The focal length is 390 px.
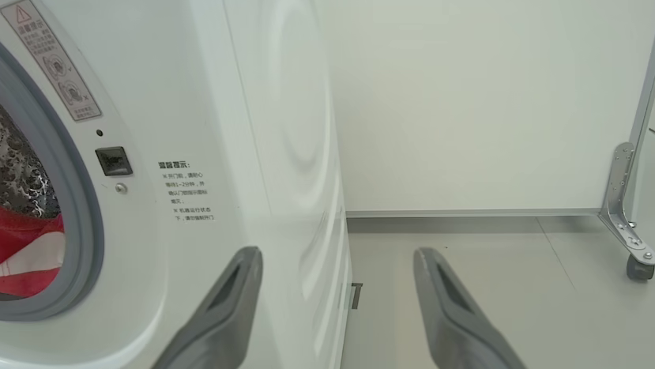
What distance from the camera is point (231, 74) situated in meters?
0.273

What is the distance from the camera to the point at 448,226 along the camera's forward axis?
1.044 m

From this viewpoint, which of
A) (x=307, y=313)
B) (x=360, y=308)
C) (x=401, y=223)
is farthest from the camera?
(x=401, y=223)

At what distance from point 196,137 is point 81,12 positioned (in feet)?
0.299

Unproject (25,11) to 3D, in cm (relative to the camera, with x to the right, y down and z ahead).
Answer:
(-19.0, -10.9, 25.5)

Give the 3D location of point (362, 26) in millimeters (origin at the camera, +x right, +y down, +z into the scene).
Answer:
(65, -302, 811)

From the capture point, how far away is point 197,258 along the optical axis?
29.2cm

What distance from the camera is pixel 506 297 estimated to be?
771 mm

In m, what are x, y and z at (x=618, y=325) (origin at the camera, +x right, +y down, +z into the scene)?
(0.530, 0.253, 0.670)

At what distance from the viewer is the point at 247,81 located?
302 mm

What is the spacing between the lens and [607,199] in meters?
0.874

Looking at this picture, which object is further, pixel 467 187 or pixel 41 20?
pixel 467 187

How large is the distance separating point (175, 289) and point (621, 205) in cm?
97.1

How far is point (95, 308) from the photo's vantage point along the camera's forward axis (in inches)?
14.26

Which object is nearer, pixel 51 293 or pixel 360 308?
pixel 51 293

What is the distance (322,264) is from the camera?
1.789 ft

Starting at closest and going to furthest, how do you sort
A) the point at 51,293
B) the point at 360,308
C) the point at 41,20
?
the point at 41,20, the point at 51,293, the point at 360,308

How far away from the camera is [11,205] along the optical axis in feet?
1.411

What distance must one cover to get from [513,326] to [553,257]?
26.0 centimetres

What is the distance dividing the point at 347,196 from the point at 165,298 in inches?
26.43

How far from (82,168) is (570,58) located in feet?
2.760

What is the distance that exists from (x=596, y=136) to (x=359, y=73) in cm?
51.1

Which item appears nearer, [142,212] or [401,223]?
[142,212]
